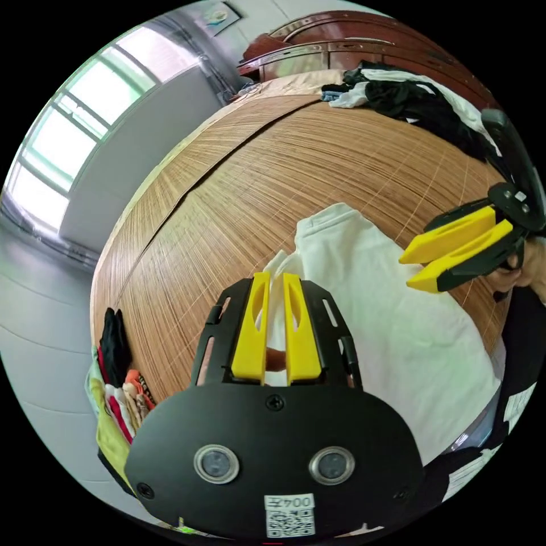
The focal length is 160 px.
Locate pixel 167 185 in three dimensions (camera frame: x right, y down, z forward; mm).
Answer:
(-902, -781, 1041)

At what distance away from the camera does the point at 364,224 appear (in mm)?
379

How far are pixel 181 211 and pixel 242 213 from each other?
1.539 feet

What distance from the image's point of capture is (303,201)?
0.501 meters

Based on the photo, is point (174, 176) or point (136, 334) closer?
point (136, 334)

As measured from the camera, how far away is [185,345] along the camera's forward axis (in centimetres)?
50.7

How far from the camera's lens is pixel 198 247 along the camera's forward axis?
62.1 cm

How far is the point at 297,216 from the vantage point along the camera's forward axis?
489 millimetres

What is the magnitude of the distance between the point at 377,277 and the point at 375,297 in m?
0.049

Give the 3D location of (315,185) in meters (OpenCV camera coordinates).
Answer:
(0.145, -0.327, 0.502)

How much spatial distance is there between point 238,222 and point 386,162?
621 millimetres

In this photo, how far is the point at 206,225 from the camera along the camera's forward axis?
0.643m

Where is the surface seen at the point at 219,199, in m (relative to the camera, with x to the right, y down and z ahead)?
(-0.257, -0.368, 0.670)

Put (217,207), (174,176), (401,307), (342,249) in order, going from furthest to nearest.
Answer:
(174,176) > (217,207) > (342,249) > (401,307)

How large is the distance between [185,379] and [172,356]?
109mm

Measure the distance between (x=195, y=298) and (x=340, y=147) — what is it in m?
0.862

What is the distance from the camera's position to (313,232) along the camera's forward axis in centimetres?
40.3

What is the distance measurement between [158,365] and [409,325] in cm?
89.6

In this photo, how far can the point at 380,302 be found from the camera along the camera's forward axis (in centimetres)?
31.9

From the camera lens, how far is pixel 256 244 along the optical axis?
1.679 ft

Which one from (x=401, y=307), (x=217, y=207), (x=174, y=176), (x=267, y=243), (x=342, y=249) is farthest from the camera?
(x=174, y=176)

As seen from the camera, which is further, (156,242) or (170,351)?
(156,242)

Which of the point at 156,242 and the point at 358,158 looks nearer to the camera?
the point at 358,158
